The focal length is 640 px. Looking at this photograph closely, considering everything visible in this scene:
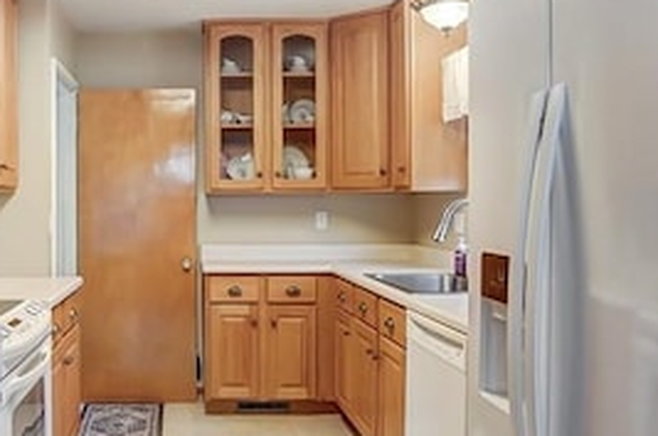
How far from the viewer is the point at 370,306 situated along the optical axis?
318 centimetres

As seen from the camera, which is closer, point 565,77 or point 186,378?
point 565,77

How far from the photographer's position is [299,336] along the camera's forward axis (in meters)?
3.80

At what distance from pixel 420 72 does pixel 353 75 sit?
458 millimetres

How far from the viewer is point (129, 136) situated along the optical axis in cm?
376

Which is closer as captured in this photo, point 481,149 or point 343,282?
point 481,149

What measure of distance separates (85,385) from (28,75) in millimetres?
1887

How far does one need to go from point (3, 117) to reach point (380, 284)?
1.87m

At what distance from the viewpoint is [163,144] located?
3.81 m

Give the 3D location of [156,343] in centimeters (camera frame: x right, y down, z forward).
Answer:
(-108, 77, 381)

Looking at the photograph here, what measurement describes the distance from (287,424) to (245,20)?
7.84 feet

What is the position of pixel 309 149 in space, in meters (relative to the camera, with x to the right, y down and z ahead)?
(-0.17, -0.44, 4.14)

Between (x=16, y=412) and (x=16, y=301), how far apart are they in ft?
1.81

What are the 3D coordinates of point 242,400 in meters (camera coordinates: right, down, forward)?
(-0.54, 1.07, 3.76)

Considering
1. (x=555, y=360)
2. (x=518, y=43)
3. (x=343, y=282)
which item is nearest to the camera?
(x=555, y=360)

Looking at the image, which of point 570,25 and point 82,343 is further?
point 82,343

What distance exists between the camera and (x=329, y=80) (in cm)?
403

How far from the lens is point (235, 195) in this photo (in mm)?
4147

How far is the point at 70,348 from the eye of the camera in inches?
104

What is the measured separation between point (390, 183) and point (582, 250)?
279 centimetres

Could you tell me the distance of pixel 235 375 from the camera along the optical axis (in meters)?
3.73

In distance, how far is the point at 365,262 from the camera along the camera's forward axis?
166 inches

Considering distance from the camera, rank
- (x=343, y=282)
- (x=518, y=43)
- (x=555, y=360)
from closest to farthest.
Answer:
(x=555, y=360) → (x=518, y=43) → (x=343, y=282)
